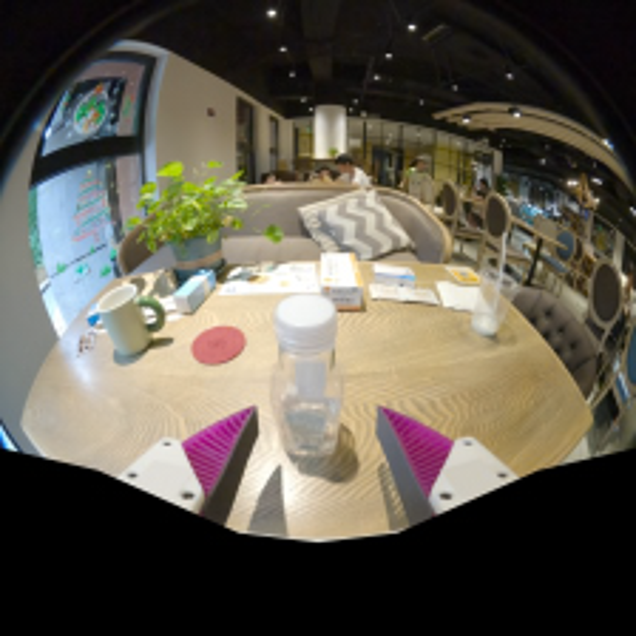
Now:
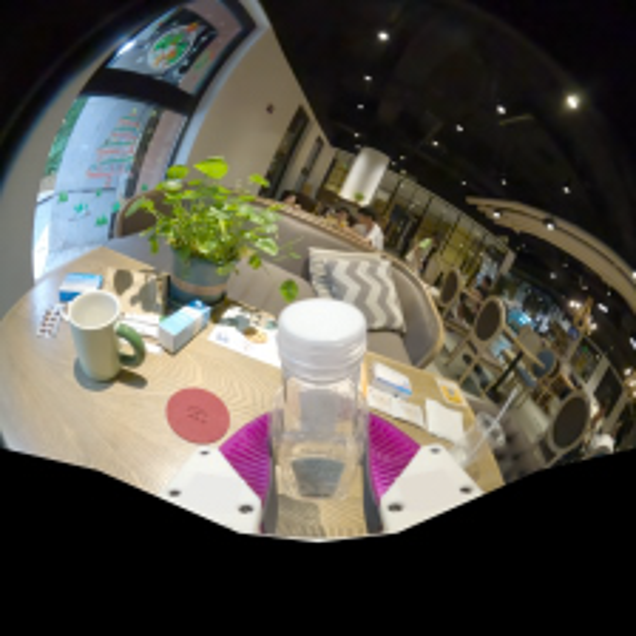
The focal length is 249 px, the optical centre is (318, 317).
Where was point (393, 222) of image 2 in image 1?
[376, 163]
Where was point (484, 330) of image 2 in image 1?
[495, 228]
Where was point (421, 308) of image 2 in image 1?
[420, 220]
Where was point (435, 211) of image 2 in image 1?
[411, 137]
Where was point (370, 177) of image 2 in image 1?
[335, 130]
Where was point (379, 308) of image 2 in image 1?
[380, 234]
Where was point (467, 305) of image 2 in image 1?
[475, 212]
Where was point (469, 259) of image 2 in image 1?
[462, 171]
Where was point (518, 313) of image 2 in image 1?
[528, 208]
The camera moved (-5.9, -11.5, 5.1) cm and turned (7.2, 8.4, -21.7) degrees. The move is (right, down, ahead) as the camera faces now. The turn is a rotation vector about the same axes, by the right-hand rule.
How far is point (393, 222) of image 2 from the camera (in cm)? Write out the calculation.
In image 1: (376, 163)
Lens distortion: too large to triangulate
Depth by eye ≈ 575.3 cm
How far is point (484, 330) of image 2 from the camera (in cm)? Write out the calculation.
In image 1: (495, 228)
Lens distortion: too large to triangulate
Depth by eye ≈ 210.2 cm
